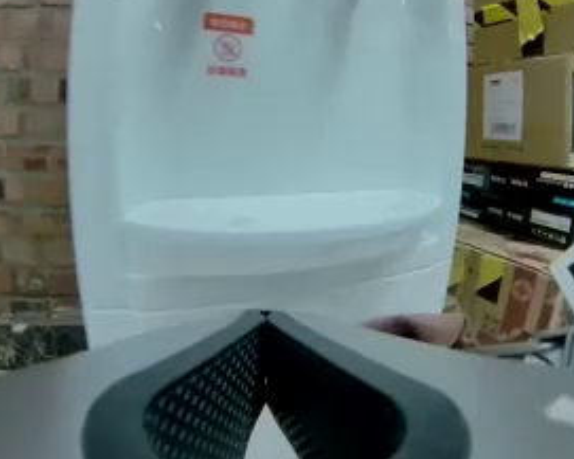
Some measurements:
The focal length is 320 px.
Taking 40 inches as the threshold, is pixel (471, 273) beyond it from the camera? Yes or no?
No
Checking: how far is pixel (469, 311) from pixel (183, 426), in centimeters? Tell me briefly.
The estimated distance from pixel (183, 426) to pixel (469, 311) is 65.4 centimeters.
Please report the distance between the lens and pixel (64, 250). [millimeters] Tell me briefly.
From the lens, pixel (64, 250) is about 518 millimeters away.
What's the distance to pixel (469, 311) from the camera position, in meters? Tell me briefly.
From where the picture was taken, pixel (469, 311) is about 0.595 meters away.
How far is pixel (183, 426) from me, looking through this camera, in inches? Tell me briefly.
Seen from the camera, pixel (183, 426) lies at a depth of 2.9 inches.
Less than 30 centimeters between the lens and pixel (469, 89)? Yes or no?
No
